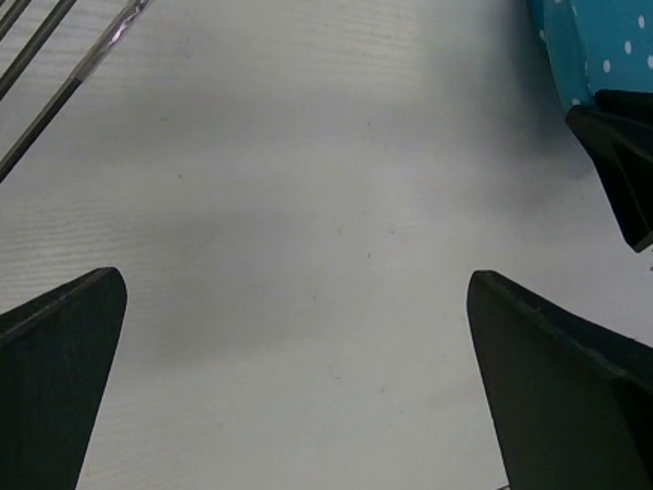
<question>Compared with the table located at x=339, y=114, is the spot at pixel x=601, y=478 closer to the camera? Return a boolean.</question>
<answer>true</answer>
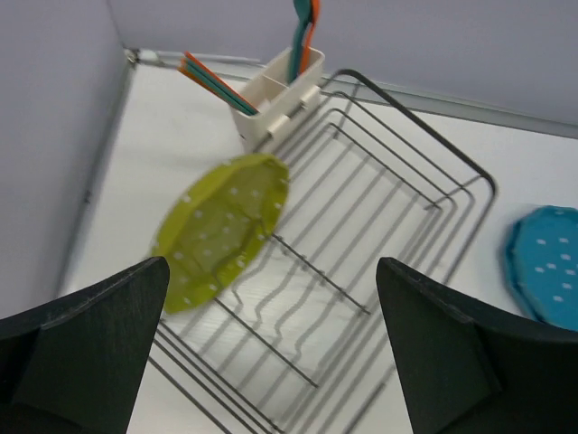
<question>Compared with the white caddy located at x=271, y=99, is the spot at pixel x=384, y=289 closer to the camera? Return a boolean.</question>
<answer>true</answer>
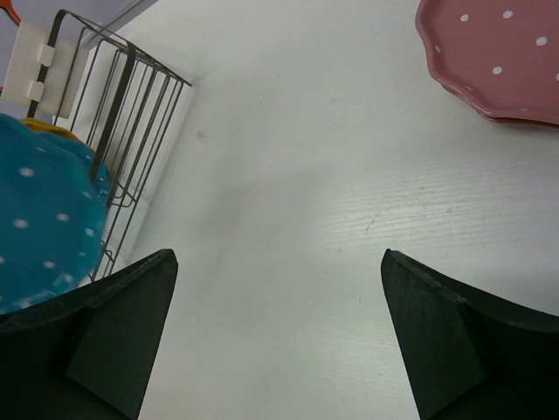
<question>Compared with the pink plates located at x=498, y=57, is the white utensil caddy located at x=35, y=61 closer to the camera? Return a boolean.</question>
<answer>false</answer>
